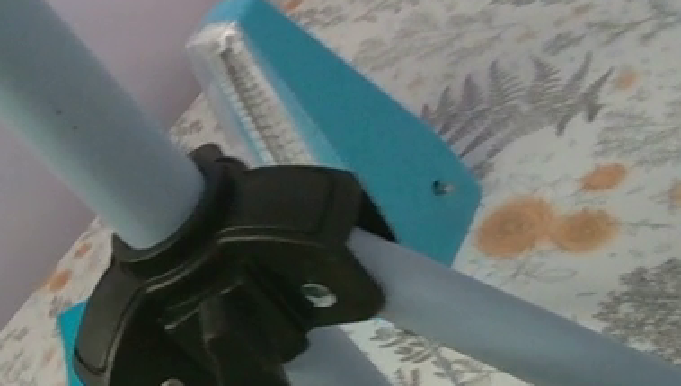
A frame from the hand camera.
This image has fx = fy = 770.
| depth to the spot at pixel x=232, y=4 (millimeters) | 412 |
| the spot at pixel x=496, y=196 range from camera (millimeters) | 508 |
| lens-to-spot at pixel x=311, y=212 distance (millimeters) | 128 |
| Euclidean the spot at pixel x=496, y=196–the spot at pixel x=345, y=124 (millimeters) | 125 |
